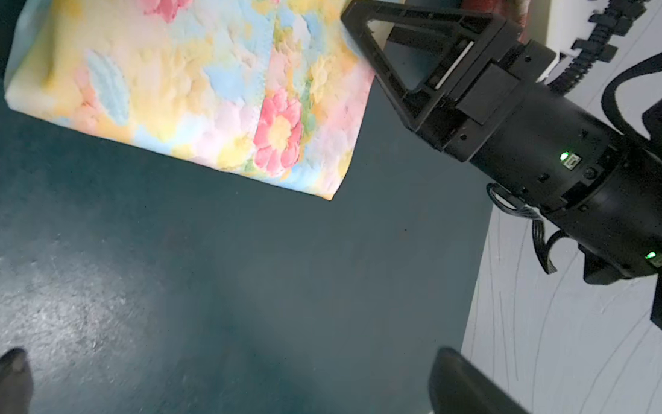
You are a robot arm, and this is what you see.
Comparing how far the surface at (102, 88) and the surface at (254, 309) are from the camera, the nearer is the surface at (102, 88).
The camera is separated from the surface at (503, 66) by 22 cm.
The camera sees the surface at (522, 378) at a depth of 75 cm.
The surface at (60, 118) lies at roughly 13 cm from the camera.
In the real scene, the surface at (503, 66) and the surface at (102, 88) are separated by 19 cm, point to point.
The front-to-back separation from the surface at (55, 19) back to the surface at (214, 289) is 13 cm.
A straight line from the surface at (254, 309) to the surface at (55, 19) would be 21 cm long.
The vector from the surface at (60, 118) to the surface at (522, 378) has a length of 77 cm.
